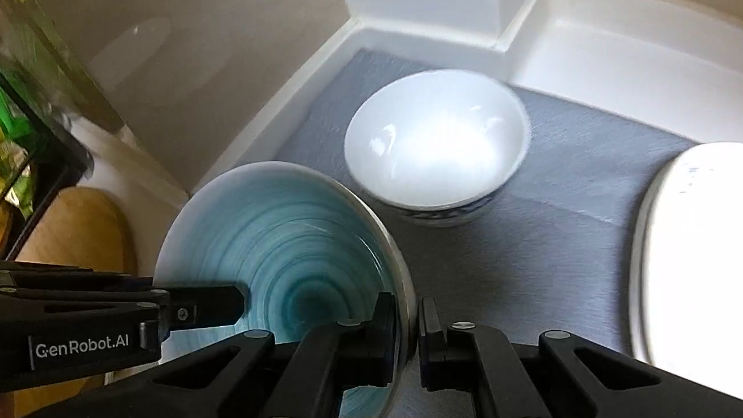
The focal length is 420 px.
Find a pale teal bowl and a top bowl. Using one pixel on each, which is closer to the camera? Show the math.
Pale teal bowl: pixel (314, 259), depth ≈ 17.3 cm
Top bowl: pixel (437, 140), depth ≈ 31.9 cm
Comparison: 17.3 < 31.9
Answer: pale teal bowl
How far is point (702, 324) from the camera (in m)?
0.201
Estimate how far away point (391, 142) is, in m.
0.312
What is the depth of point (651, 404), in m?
0.055
